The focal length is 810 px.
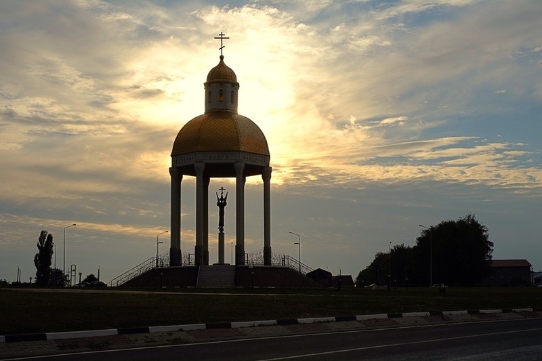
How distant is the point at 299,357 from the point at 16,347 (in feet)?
23.1

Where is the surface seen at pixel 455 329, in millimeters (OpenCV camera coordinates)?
(6065, 4897, 26703)

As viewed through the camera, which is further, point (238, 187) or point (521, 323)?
point (238, 187)

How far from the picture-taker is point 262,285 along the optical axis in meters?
66.6

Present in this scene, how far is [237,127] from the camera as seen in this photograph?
71.6 metres

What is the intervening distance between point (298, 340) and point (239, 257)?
47.6 metres

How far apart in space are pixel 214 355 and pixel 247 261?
51860mm

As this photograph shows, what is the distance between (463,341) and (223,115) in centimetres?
5376

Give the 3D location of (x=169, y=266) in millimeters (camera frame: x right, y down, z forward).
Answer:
(-8817, 7490, 70750)

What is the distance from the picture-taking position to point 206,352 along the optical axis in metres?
19.2

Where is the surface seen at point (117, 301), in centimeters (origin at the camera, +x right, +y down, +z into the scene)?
(-596, 471, 3155)

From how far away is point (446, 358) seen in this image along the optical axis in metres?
17.5

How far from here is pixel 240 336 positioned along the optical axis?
24.0 meters

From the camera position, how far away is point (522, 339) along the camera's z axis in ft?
72.8

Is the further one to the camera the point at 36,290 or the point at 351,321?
the point at 36,290

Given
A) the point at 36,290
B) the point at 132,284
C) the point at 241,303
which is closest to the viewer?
the point at 241,303

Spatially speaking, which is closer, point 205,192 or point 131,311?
point 131,311

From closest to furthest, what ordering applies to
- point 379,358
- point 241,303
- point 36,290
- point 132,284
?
point 379,358 → point 241,303 → point 36,290 → point 132,284

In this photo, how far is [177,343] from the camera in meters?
21.7

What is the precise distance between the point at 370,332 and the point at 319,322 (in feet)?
10.1

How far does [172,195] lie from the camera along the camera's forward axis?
73125 mm

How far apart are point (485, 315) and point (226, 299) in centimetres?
1132

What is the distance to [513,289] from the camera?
68.1 meters
